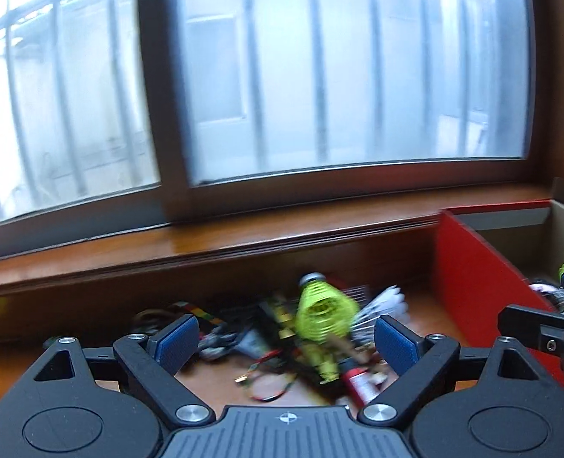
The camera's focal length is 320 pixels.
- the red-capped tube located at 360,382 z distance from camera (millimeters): 266
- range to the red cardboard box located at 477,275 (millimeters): 295
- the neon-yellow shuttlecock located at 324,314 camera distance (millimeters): 326
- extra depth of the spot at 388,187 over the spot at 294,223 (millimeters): 72
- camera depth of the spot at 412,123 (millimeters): 592
